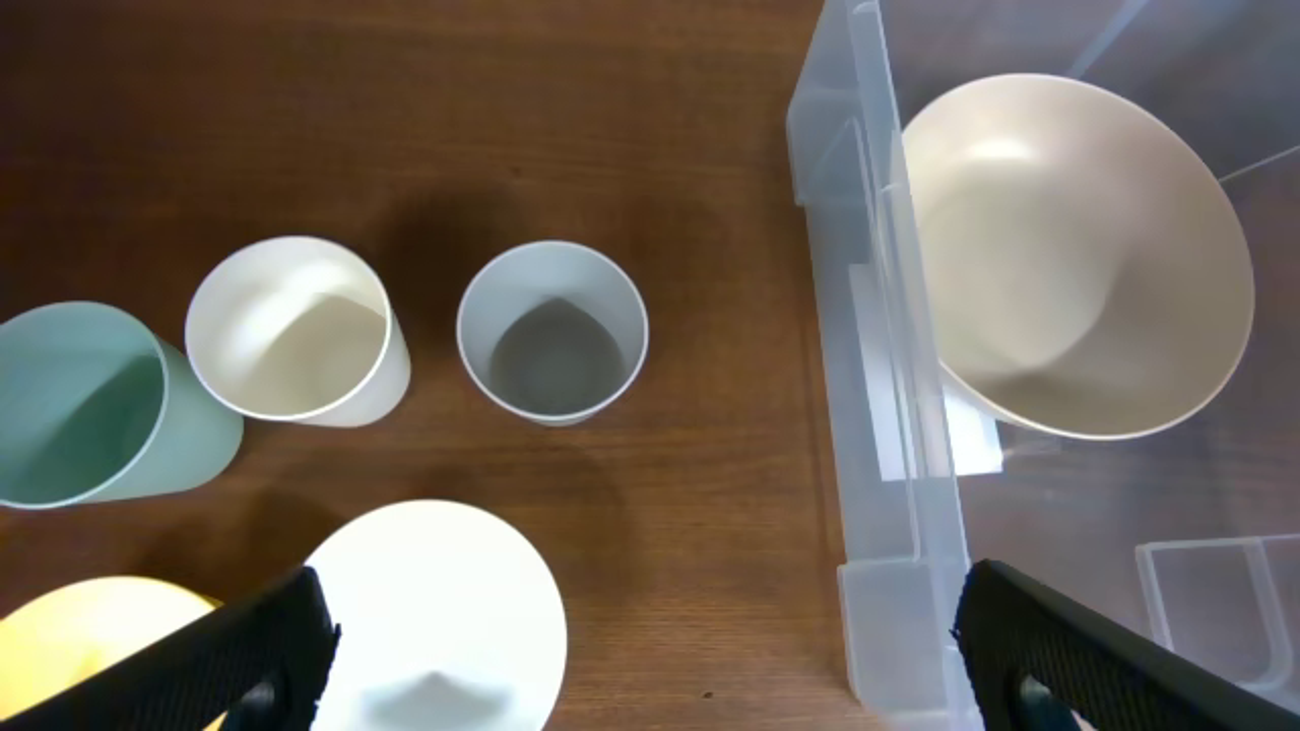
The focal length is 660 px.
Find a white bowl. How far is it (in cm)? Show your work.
Position in the image: (1089, 281)
Opposite edges: (1055, 77), (1115, 437)
Apparent size = √((1115 − 1055)² + (437 − 77)²) = 365 px
True size ≈ 19.7 cm
Distance from the camera = focal length × true size / apparent size = 660 × 19.7 / 365 = 35.6 cm
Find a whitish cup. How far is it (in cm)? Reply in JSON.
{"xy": [295, 346], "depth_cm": 32.2}
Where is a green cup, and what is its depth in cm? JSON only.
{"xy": [118, 433], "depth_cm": 31.0}
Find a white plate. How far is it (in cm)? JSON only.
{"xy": [435, 577], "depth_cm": 30.9}
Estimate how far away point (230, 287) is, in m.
0.27
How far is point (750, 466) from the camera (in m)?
0.35
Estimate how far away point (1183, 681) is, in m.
0.06
